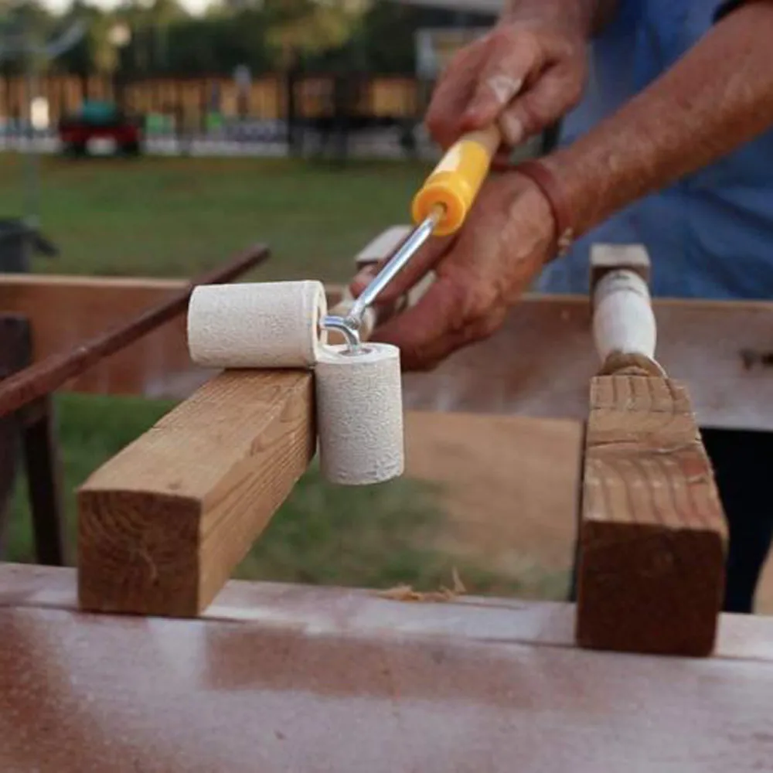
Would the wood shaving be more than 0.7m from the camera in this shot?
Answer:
yes
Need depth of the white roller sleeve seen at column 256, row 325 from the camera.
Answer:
1.17m
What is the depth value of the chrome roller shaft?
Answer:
1.28m
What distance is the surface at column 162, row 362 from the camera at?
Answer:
1.74m
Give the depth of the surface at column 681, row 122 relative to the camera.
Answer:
1.49m
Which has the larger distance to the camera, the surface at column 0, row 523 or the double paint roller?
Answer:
the surface at column 0, row 523
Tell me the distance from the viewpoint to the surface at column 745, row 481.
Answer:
1.84m
